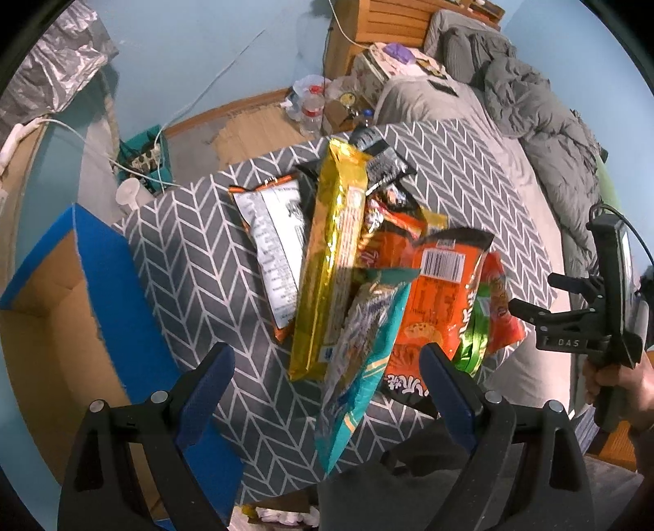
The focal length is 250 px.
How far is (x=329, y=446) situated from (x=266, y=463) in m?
0.125

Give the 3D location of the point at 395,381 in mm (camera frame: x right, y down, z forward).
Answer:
(58, 88, 187)

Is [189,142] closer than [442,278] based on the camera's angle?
No

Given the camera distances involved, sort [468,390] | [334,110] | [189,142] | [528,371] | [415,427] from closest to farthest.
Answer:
[468,390]
[415,427]
[528,371]
[334,110]
[189,142]

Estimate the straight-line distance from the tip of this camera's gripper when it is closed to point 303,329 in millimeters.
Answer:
82

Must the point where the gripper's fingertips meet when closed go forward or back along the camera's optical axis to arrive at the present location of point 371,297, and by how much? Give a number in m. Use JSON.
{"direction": "forward", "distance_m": 0.034}

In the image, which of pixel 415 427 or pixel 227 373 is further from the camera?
pixel 415 427

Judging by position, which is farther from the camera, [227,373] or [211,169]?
[211,169]

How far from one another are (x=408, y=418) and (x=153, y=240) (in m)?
0.358

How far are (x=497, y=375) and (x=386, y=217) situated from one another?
0.766m

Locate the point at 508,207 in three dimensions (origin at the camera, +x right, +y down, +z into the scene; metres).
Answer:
(0.308, -0.114, 0.327)

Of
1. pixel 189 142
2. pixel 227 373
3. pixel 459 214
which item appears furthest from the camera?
pixel 189 142

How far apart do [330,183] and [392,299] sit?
11.3cm

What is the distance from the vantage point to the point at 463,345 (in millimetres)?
209

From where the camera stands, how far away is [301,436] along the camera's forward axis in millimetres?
221

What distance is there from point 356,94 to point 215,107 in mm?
725

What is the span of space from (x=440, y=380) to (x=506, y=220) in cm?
36.4

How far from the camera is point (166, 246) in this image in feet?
0.799

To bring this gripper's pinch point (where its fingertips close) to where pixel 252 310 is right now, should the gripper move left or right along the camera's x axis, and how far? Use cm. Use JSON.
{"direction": "left", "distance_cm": 7.2}

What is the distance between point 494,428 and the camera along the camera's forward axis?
53mm

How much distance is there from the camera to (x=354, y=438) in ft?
0.744

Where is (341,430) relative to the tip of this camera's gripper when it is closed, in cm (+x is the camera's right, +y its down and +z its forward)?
(1.1, 6.5, 0.8)

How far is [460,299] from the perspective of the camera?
16.5 cm

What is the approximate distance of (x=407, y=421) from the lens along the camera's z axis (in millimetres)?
237

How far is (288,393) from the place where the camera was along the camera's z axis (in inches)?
9.05

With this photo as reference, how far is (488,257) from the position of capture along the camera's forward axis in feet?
0.848

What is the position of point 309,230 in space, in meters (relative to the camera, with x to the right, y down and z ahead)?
(-0.014, -0.040, 0.228)
